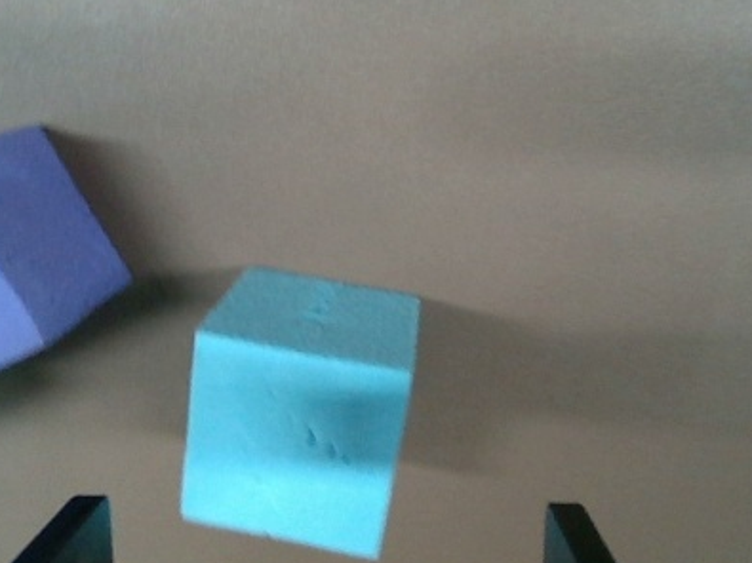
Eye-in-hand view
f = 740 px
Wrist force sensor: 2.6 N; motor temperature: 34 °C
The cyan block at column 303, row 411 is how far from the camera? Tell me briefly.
It's about 198 millimeters away.
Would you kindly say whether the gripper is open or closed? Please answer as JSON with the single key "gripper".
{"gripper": "open"}
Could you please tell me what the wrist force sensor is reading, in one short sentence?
The wrist force sensor is reading 2.6 N.
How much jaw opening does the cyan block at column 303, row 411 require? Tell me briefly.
Best guess: 59 millimeters.
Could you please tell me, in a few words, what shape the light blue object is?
A cube
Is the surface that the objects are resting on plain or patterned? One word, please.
Plain
